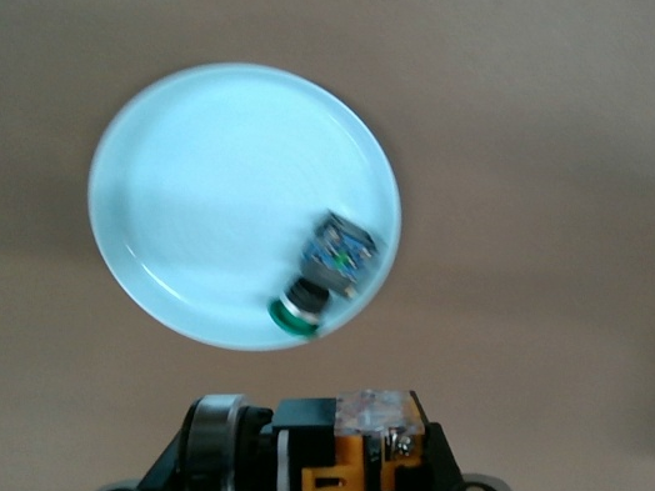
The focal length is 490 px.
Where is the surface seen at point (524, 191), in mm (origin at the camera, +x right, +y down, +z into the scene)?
(131, -36, 318)

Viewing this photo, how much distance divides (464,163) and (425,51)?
72mm

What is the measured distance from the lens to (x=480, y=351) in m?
0.373

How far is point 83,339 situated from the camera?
0.349 m

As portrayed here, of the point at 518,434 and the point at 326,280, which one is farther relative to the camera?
the point at 518,434

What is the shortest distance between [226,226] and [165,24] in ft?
0.394

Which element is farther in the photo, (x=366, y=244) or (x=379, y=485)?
(x=366, y=244)

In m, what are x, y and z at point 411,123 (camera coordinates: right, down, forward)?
(0.052, -0.074, 0.295)

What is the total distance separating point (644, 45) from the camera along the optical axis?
0.282 m

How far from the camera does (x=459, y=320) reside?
0.360 m

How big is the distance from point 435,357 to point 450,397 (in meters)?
0.045

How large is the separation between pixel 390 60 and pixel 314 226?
0.363ft

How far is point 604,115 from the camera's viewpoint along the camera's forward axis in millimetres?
298

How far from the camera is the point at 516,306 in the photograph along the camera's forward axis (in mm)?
357

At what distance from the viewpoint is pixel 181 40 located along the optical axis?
27.0 cm

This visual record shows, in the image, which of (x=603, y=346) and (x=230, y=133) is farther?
(x=603, y=346)

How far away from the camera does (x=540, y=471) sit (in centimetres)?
43.7
